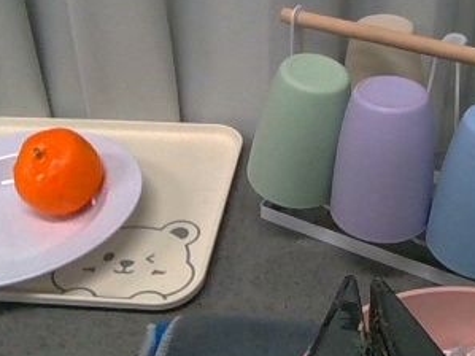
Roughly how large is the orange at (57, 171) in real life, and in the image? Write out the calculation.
Physical size ≈ 7.6 cm
Endpoints: (20, 147), (94, 196)
Size in the image = √((94 − 20)² + (196 − 147)²) = 89 px
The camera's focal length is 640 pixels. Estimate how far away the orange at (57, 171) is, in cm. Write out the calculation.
Distance = focal length × physical size ÷ size in the image = 640 × 7.6 ÷ 89 = 54.7 cm
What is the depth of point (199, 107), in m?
0.698
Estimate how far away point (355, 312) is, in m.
0.089
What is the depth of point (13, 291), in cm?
48.5
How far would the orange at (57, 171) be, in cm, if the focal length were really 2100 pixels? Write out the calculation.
Distance = focal length × physical size ÷ size in the image = 2100 × 7.6 ÷ 89 = 179.3 cm
